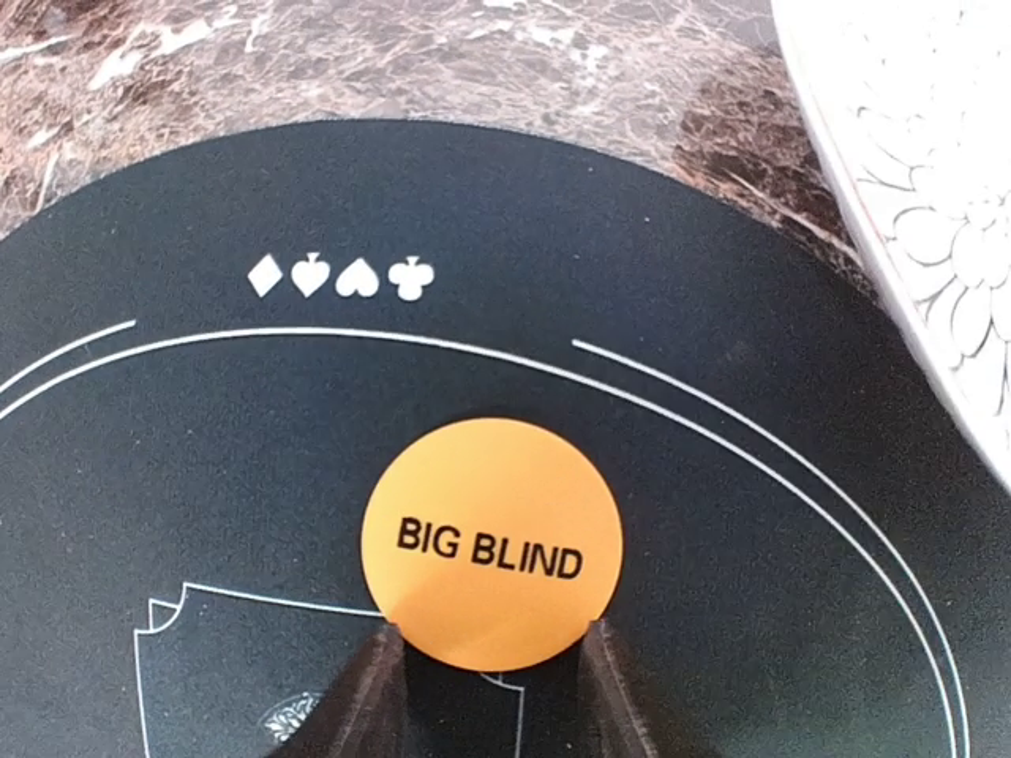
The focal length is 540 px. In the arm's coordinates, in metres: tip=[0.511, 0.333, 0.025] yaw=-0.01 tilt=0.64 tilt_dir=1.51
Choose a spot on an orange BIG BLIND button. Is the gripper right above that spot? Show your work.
Orange BIG BLIND button: at (493, 528)
Going straight down, the gripper lands at: (493, 651)
Gap right in the image ~ 0.001 m
Gap up in the image ~ 0.024 m
Image right, in the arm's axes = (cos(yaw), sin(yaw)) = (cos(-0.01), sin(-0.01)) = (1.000, -0.010)
Image up, in the arm's axes = (-sin(yaw), cos(yaw)) = (0.010, 1.000)
Move = gap right * image right + gap up * image up = 0.001 * (1.000, -0.010) + 0.024 * (0.010, 1.000) = (0.001, 0.024) m
New position = tip + move = (0.511, 0.333) + (0.001, 0.024) = (0.512, 0.357) m
Distance to move = sqrt(0.001**2 + 0.024**2) = 0.024 m
Lined up (within 0.02 m)? 0.024 >= 0.02, so no
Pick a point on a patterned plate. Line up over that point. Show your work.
Patterned plate: at (901, 79)
Going straight down, the gripper lands at: (493, 651)
Gap right in the image ~ 0.131 m
Gap up in the image ~ 0.148 m
Image right, in the arm's axes = (cos(yaw), sin(yaw)) = (cos(-0.01), sin(-0.01)) = (1.000, -0.010)
Image up, in the arm's axes = (-sin(yaw), cos(yaw)) = (0.010, 1.000)
Move = gap right * image right + gap up * image up = 0.131 * (1.000, -0.010) + 0.148 * (0.010, 1.000) = (0.132, 0.147) m
New position = tip + move = (0.511, 0.333) + (0.132, 0.147) = (0.643, 0.480) m
Distance to move = sqrt(0.132**2 + 0.147**2) = 0.198 m
Already lined up (within 0.02 m)? 0.198 >= 0.02, so no
